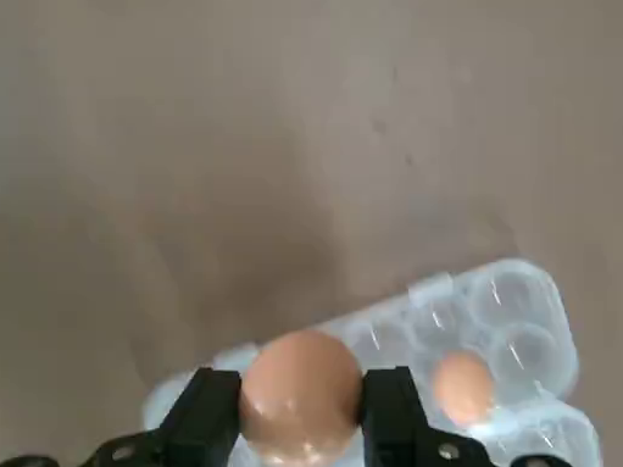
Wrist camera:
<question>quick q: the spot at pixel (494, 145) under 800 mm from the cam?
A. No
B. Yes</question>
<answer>B</answer>
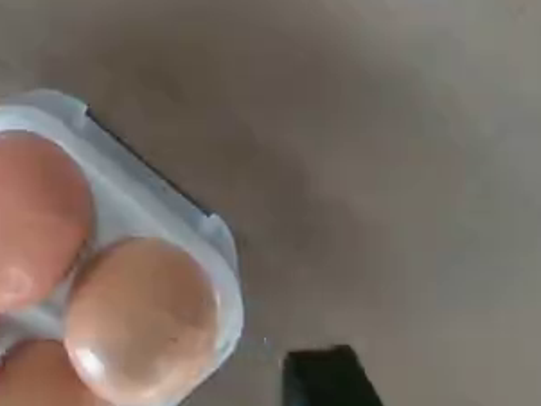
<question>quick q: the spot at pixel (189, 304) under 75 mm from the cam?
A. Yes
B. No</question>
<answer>B</answer>
